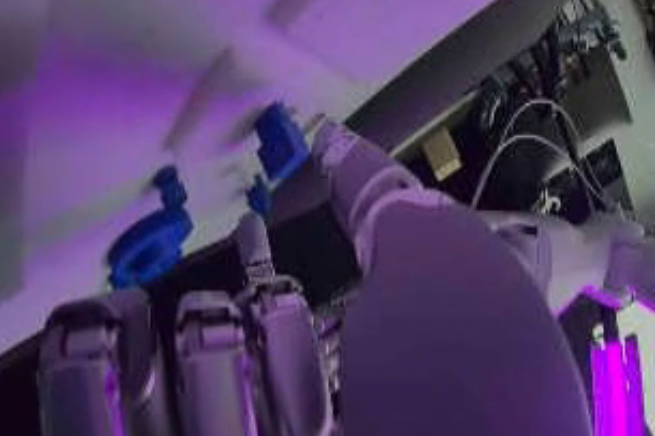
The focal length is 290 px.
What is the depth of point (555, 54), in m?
0.45
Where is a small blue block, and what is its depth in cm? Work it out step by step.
Position in the image: (282, 147)
Opposite edges: (259, 151), (299, 131)
Apparent size = √((299 - 259)² + (151 - 131)²) = 45 px
Physical size ≈ 2.2 cm
Distance = focal length × physical size / apparent size = 290 × 2.2 / 45 = 14.2 cm
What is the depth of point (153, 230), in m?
0.16
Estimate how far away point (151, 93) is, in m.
0.08
